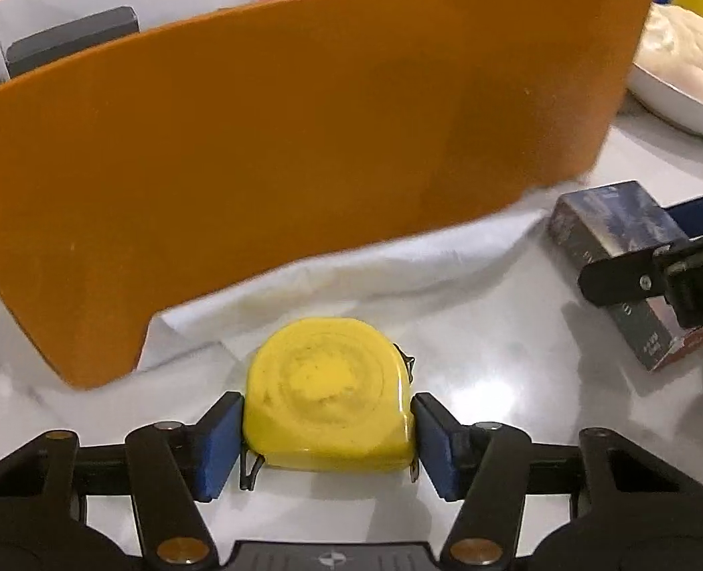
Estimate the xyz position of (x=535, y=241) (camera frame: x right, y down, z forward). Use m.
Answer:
(0.087, -0.020, 0.225)

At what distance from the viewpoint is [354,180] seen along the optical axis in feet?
0.53

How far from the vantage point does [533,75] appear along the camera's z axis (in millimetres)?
173

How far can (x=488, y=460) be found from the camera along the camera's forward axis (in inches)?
3.53

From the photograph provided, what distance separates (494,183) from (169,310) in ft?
0.47

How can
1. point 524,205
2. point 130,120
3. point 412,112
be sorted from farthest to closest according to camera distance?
point 524,205
point 412,112
point 130,120

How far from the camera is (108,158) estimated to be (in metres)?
0.11

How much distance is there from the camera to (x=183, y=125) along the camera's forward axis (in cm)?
11.5

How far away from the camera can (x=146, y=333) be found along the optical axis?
15.8 centimetres

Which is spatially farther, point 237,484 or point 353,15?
point 237,484

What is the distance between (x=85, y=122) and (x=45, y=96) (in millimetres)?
12

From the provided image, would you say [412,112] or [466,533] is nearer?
[466,533]

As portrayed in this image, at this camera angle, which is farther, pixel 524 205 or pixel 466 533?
pixel 524 205

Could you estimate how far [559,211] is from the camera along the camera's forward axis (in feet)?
0.70

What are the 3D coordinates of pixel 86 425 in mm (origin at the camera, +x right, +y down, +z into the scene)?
(-96, 51, 158)

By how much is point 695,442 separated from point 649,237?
9.2 centimetres

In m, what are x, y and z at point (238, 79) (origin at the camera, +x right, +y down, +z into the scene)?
(-0.028, -0.051, 0.114)

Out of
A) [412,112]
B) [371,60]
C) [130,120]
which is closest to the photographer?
[130,120]

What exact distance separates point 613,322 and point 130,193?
0.19 meters

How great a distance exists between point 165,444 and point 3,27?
27.3 cm

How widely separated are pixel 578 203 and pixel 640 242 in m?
0.03

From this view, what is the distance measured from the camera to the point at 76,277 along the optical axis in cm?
12.7

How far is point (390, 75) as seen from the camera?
13.9 cm
